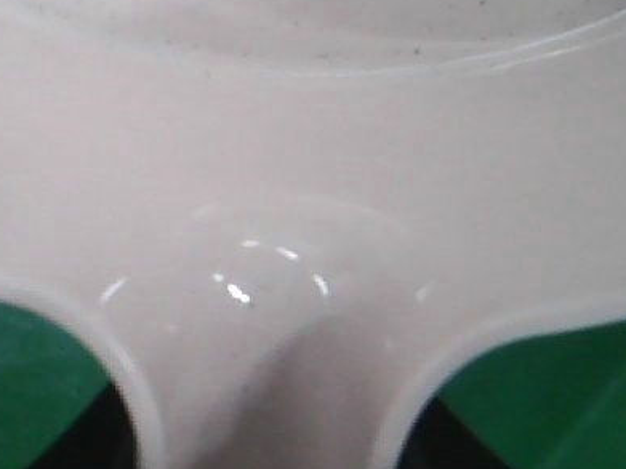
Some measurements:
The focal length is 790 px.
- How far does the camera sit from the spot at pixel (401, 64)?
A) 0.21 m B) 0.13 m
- B) 0.13 m
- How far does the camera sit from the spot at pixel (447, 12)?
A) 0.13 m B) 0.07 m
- A) 0.13 m
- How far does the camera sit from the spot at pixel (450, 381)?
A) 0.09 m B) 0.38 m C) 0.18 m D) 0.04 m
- C) 0.18 m
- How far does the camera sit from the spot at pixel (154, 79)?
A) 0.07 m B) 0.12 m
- B) 0.12 m
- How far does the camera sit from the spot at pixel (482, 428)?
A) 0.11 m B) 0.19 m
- B) 0.19 m
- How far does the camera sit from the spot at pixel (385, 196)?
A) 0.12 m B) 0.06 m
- A) 0.12 m
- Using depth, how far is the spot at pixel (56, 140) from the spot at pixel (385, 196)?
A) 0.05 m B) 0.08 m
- A) 0.05 m
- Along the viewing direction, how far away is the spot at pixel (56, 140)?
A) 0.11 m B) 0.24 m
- A) 0.11 m
